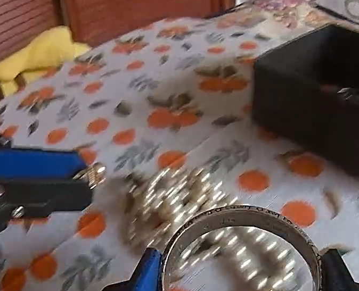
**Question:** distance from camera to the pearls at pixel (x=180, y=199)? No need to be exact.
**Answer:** Approximately 8 in.

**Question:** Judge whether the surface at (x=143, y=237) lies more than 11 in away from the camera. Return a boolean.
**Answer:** False

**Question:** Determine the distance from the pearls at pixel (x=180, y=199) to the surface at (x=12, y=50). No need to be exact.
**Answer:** Approximately 33 in.

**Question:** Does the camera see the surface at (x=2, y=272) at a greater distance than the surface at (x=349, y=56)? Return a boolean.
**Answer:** False

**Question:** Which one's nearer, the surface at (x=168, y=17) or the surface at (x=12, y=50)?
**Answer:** The surface at (x=12, y=50).

